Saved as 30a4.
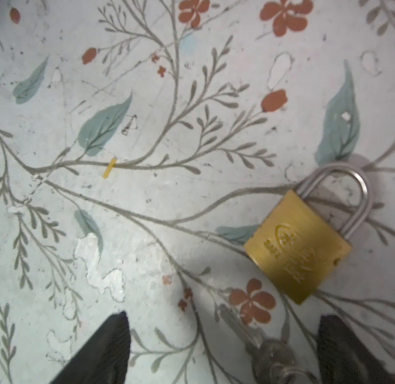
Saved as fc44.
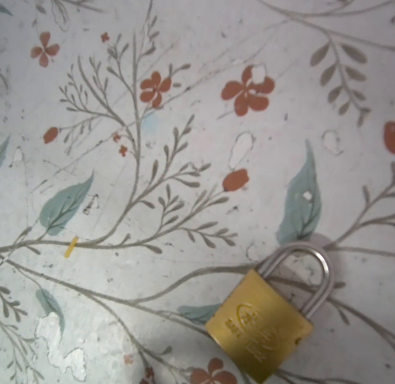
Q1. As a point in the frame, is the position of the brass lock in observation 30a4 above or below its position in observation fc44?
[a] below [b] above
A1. b

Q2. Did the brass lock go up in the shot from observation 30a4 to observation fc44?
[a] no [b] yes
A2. a

